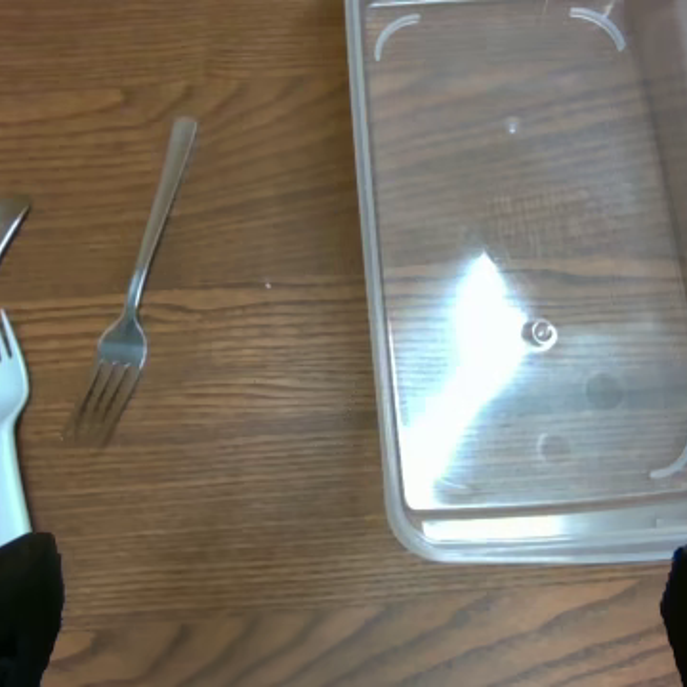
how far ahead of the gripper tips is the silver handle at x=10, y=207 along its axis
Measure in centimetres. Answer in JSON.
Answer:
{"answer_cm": 25}
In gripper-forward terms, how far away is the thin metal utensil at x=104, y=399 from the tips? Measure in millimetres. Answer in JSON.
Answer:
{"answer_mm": 189}
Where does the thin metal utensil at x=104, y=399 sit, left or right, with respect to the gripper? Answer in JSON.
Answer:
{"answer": "left"}
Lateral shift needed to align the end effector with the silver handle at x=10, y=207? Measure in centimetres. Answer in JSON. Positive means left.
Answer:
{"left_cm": 19}
